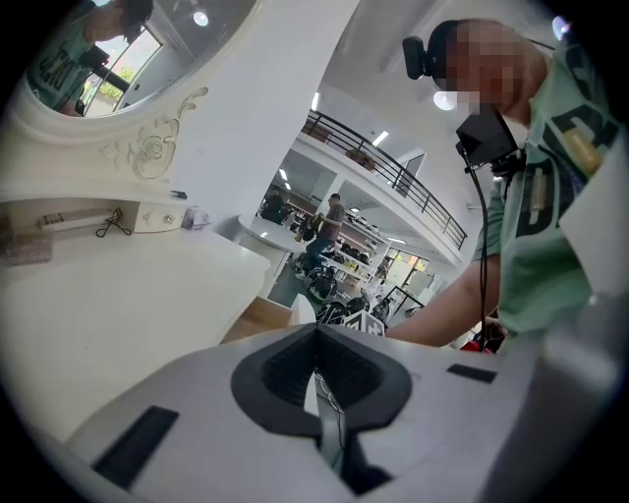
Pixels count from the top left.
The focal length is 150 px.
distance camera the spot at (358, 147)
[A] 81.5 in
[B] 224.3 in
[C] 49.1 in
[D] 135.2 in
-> [D]
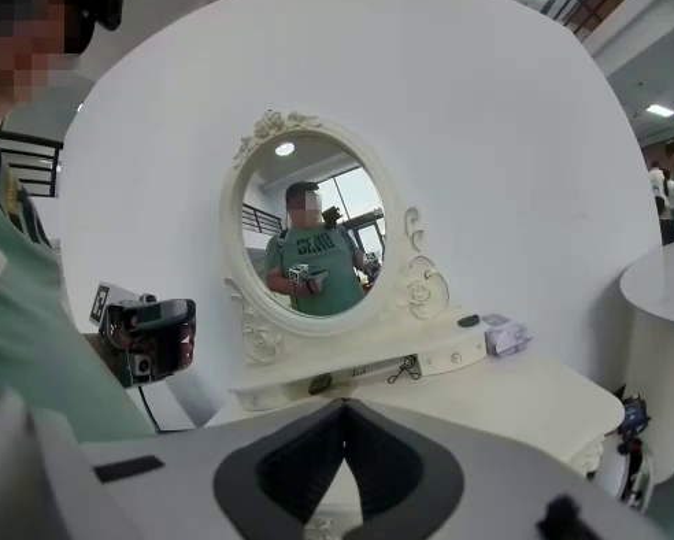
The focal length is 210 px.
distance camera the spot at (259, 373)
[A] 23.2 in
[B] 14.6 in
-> [A]
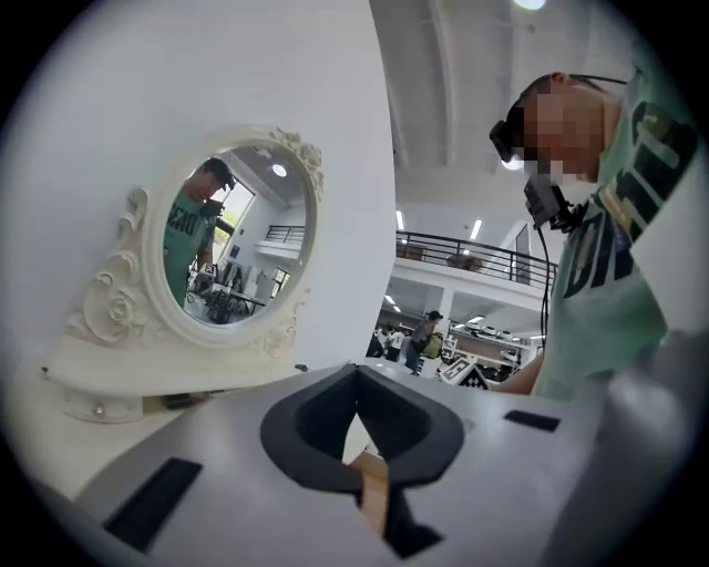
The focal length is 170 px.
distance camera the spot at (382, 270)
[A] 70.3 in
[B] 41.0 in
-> [A]
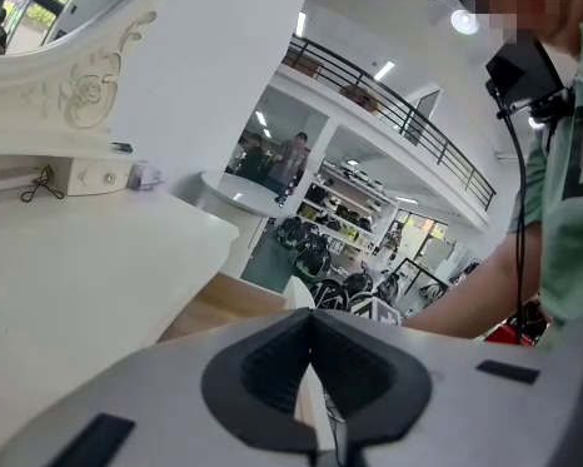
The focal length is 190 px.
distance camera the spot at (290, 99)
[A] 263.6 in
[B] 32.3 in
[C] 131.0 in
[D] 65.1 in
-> [C]
